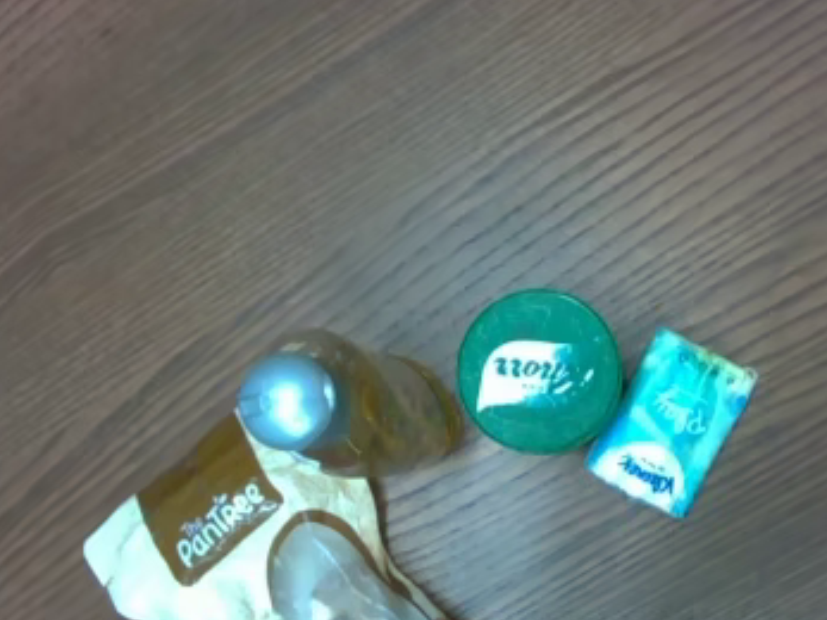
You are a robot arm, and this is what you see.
Q1. Based on the image, is the green-lidded jar less than 2 in across?
A1. No.

Q2. In this wrist photo, which way must the green-lidded jar be shifted sideways to sit at the horizontal centre?
A2. left

Q3. From the camera's view, compared with the teal wipes packet, is the green-lidded jar right or left?
A3. left

